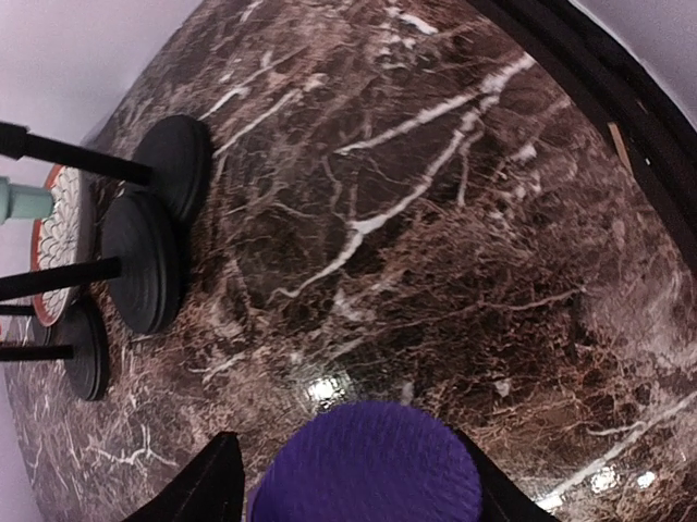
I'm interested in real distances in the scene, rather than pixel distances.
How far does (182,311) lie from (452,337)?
191mm

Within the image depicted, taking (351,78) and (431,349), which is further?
(351,78)

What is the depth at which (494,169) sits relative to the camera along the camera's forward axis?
0.158 m

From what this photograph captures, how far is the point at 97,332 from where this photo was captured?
1.024ft

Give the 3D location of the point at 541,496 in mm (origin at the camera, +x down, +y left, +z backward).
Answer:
(107, -93, -130)

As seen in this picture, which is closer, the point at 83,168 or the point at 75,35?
the point at 83,168

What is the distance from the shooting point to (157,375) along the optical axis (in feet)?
0.885

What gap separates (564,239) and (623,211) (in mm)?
31

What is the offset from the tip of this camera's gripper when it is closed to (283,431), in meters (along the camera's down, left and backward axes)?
(0.048, 0.033, -0.109)

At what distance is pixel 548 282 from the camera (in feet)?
0.468

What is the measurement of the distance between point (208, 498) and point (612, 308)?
15.9 cm

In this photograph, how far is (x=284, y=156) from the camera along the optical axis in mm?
221

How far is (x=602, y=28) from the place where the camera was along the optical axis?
0.140 m

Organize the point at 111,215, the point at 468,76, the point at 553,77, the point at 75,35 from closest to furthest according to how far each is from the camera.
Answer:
the point at 553,77
the point at 468,76
the point at 111,215
the point at 75,35

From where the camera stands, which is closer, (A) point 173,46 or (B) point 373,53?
(B) point 373,53

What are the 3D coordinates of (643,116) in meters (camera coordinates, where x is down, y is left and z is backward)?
(-0.068, -0.143, -0.126)

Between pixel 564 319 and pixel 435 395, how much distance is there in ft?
0.224

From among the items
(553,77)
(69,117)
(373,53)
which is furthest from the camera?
(69,117)

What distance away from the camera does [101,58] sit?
1.073 feet

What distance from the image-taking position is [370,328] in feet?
0.598

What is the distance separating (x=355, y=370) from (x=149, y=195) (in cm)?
18.8

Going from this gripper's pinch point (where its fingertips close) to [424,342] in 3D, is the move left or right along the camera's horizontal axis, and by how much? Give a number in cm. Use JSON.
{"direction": "right", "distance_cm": 3.9}

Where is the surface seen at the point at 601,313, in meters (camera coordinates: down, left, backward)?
(0.022, -0.110, -0.129)

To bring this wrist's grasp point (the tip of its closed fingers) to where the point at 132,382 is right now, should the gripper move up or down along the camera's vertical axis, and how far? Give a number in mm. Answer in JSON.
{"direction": "down", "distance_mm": 57}

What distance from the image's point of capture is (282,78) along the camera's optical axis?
0.230 meters

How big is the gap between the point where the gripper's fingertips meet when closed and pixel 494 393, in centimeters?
8.9

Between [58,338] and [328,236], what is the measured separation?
0.438 m
